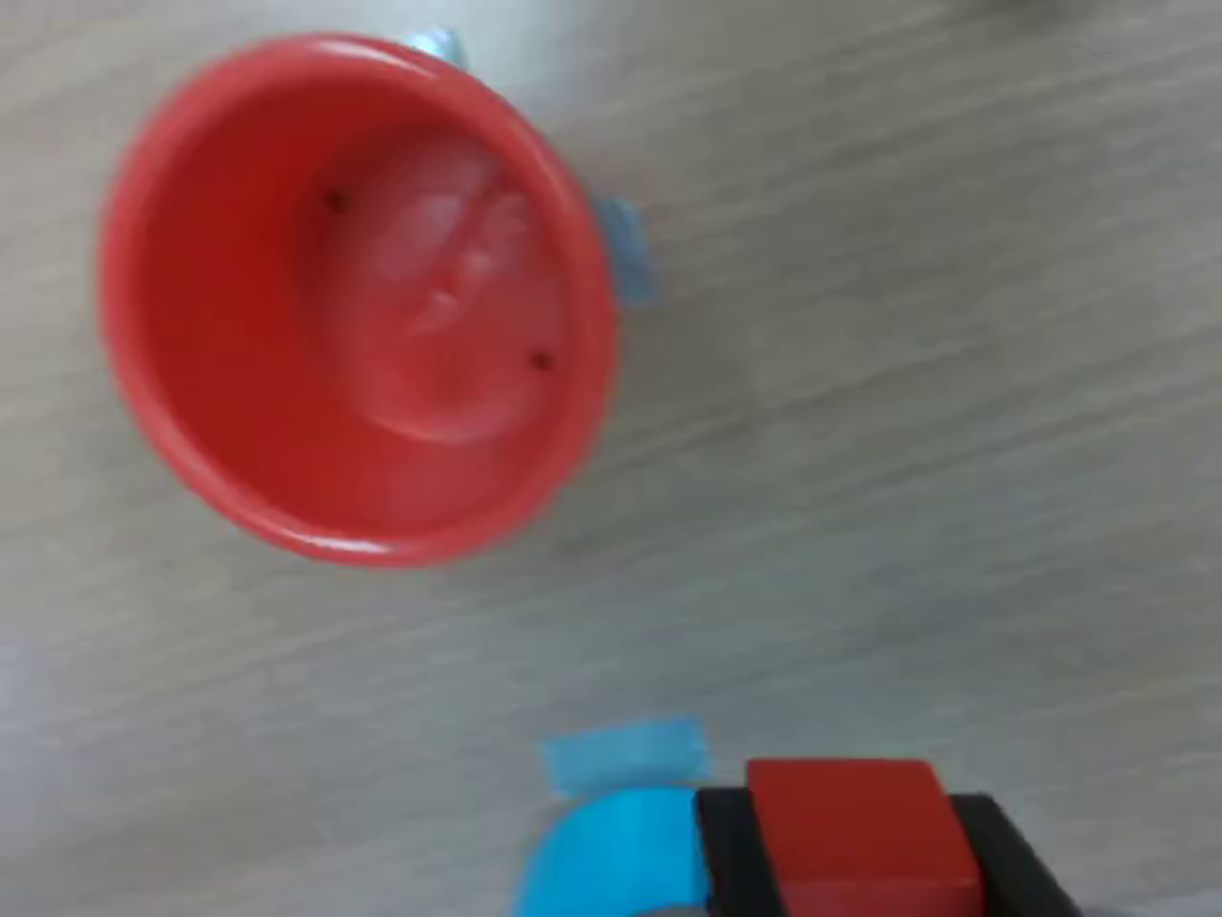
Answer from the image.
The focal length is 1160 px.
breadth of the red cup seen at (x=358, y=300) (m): 0.097
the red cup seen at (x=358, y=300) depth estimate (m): 0.282
